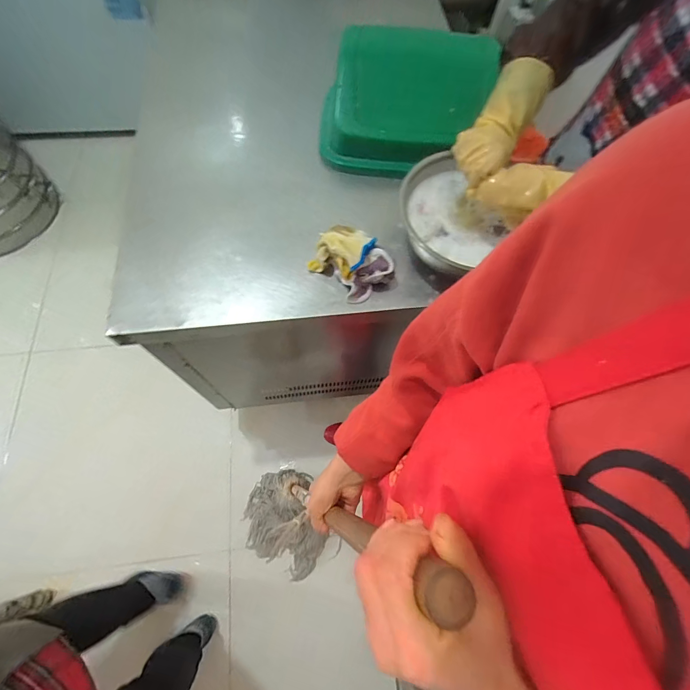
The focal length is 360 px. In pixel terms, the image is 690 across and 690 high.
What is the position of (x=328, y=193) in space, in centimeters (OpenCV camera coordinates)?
(-3.4, -31.3, 73.8)

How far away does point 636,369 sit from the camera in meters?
0.156

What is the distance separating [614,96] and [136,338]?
0.824 meters

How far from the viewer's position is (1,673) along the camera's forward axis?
0.421 metres

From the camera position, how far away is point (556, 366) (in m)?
0.191

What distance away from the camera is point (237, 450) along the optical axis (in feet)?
4.173

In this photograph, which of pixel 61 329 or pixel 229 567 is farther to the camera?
pixel 61 329

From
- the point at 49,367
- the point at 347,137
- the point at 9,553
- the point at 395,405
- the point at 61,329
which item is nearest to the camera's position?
the point at 395,405

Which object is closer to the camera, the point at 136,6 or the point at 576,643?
the point at 576,643

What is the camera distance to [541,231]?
18.9 cm

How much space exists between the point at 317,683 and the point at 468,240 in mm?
1394

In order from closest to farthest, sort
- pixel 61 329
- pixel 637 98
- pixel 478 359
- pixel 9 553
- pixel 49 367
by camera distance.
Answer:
1. pixel 478 359
2. pixel 637 98
3. pixel 9 553
4. pixel 49 367
5. pixel 61 329

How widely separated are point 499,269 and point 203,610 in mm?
1399

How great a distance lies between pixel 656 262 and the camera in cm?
14.7

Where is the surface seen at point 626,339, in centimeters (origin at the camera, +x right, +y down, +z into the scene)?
(12.6, -0.3, 16.0)

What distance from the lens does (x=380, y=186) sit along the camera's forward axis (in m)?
0.775

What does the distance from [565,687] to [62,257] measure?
216.4 centimetres

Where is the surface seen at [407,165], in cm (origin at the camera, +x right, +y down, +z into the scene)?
(12.9, -36.9, 73.2)

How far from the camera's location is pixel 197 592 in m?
1.159

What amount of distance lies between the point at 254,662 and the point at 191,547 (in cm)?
42.6

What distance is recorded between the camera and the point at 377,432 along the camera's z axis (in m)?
0.424

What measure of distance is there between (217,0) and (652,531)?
56.91 inches
